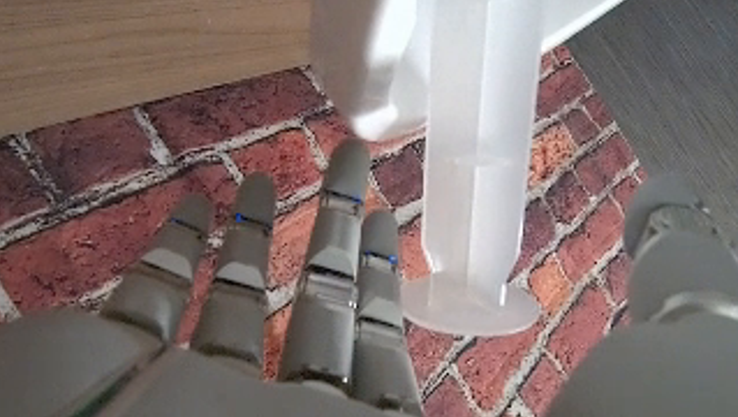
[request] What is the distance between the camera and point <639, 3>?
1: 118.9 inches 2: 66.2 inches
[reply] 2
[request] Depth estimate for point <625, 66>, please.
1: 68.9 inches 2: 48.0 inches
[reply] 1
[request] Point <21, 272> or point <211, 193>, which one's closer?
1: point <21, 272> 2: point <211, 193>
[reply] 1
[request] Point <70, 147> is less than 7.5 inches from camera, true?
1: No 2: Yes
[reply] 1
